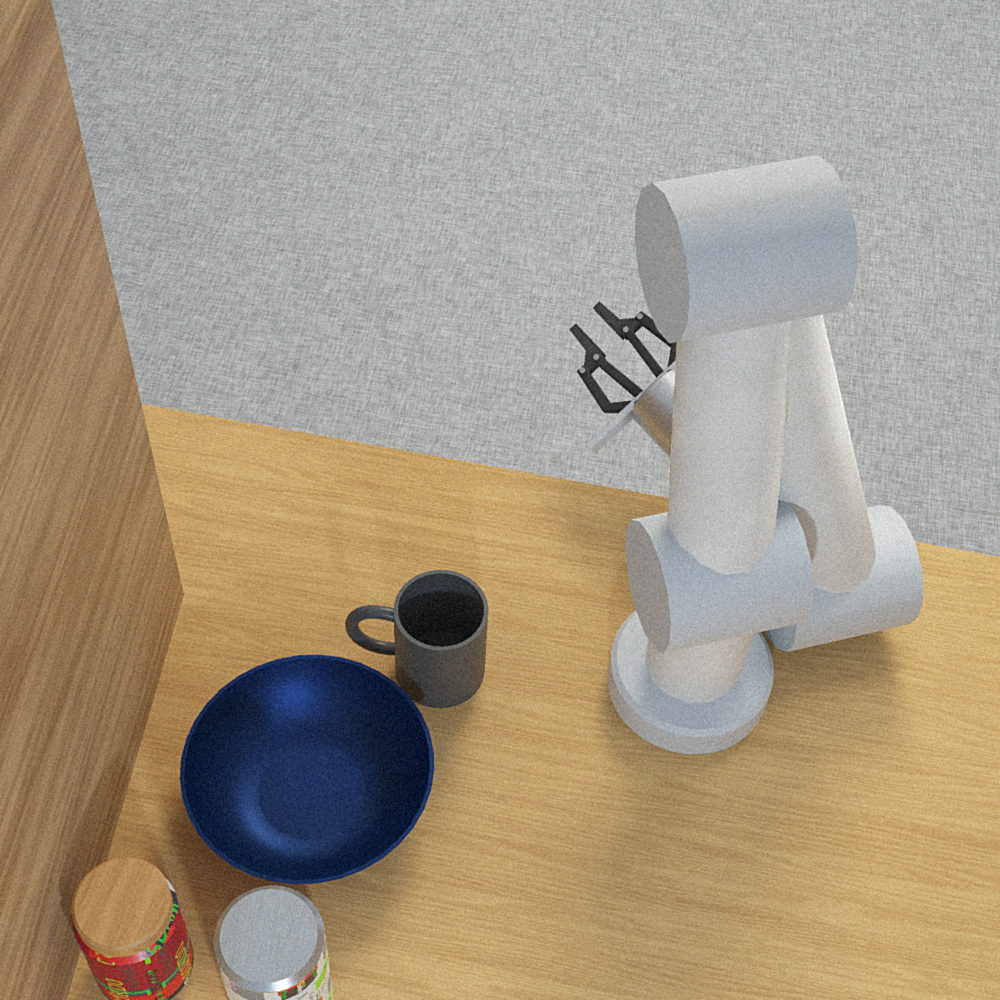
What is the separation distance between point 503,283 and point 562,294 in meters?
0.093

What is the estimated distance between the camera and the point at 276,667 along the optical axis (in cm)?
116.9

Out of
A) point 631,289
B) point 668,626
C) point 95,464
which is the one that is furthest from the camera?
point 631,289

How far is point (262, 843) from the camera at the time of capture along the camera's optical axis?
3.695 feet

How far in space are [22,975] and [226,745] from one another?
237mm

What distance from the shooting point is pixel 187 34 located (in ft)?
9.277

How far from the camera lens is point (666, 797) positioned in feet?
3.829

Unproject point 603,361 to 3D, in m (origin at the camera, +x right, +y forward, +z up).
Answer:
(0.081, 1.280, 0.109)

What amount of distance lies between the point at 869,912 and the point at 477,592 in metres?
0.350

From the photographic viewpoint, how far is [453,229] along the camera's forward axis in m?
2.576

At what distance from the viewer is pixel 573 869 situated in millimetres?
1133

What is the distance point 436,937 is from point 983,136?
207.0 cm

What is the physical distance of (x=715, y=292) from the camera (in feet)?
2.914

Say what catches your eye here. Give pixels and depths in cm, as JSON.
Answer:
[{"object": "mug", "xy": [432, 622], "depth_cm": 122.5}, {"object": "bowl", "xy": [307, 769], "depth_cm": 116.5}]

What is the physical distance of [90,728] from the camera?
1041 millimetres

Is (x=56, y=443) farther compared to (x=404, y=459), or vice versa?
(x=404, y=459)

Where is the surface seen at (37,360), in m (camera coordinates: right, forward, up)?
(-0.242, 0.853, 0.073)

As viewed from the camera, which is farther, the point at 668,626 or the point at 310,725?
the point at 310,725
